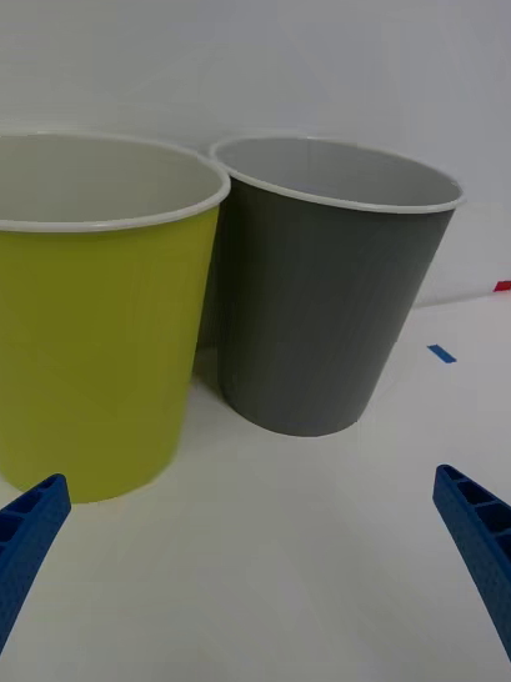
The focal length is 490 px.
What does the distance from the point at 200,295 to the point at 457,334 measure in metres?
0.449

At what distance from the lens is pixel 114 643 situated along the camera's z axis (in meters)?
0.290

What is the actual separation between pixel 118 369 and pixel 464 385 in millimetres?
412

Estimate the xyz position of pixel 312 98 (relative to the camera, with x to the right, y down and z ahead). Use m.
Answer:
(0.055, -0.233, 0.469)

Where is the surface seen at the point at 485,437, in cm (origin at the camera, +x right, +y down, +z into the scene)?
(22.9, 9.7, 48.6)

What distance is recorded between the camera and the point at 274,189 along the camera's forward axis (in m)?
0.325

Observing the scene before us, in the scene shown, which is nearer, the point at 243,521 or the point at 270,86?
the point at 243,521

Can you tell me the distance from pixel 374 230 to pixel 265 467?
21.8 centimetres

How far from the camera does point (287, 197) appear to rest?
1.054 ft

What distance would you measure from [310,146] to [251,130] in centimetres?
6.0

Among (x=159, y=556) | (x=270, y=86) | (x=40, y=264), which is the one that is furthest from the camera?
(x=270, y=86)

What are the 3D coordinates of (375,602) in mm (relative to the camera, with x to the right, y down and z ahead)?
(81, 177, 329)

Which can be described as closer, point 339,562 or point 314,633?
point 314,633

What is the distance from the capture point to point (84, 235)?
234mm

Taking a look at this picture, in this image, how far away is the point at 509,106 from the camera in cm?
57.9

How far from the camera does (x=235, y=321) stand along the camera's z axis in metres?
0.425

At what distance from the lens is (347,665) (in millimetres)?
293

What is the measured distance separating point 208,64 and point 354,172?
17.0cm

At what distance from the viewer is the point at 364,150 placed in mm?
478

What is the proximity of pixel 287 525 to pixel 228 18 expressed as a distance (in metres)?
0.410

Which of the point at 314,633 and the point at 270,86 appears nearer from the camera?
the point at 314,633

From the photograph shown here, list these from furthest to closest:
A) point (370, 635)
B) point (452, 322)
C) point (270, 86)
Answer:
1. point (452, 322)
2. point (270, 86)
3. point (370, 635)

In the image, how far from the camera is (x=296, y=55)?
1.449 feet
